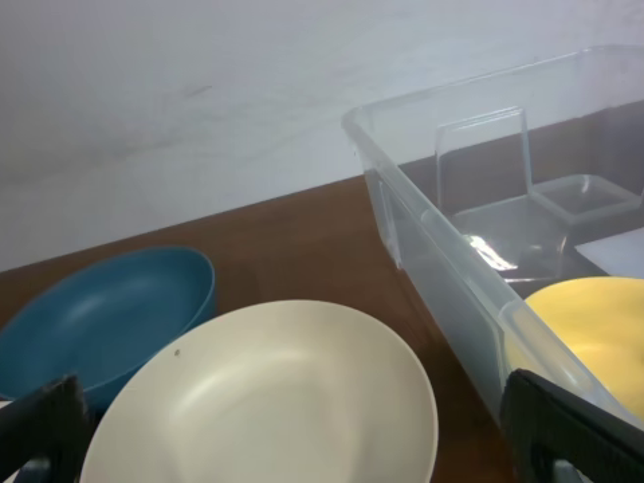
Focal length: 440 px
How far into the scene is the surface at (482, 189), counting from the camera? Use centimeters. around 47.9 centimeters
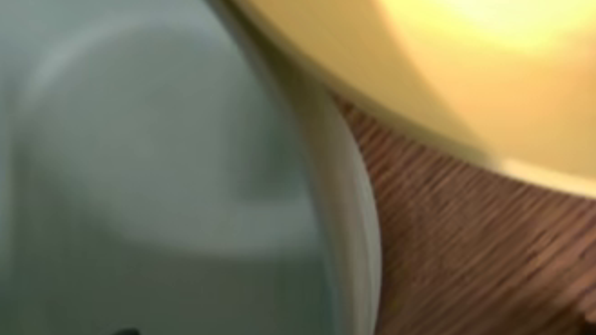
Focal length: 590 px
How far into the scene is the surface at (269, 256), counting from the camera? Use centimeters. around 11.8 centimeters
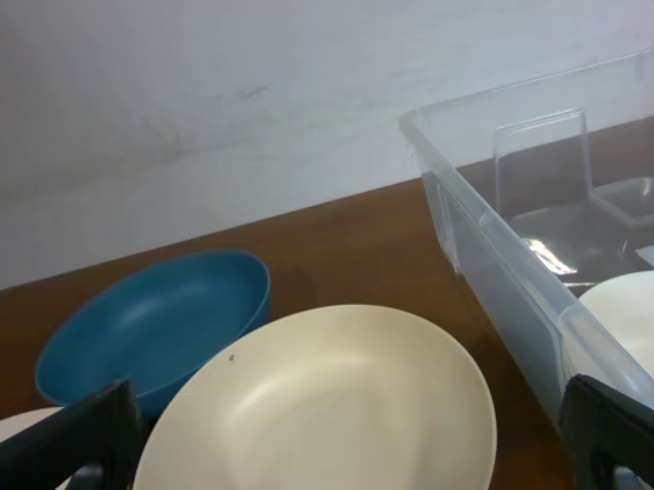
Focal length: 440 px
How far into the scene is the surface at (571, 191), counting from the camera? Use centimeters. around 45.7 centimeters
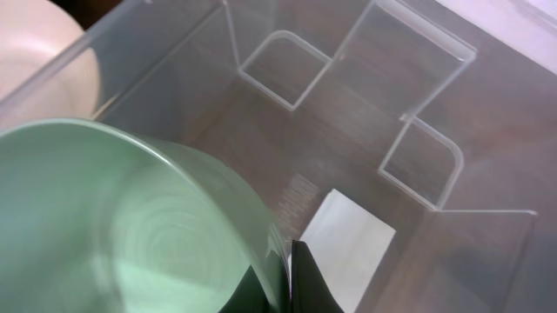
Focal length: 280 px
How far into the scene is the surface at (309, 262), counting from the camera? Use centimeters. around 7.8 centimeters
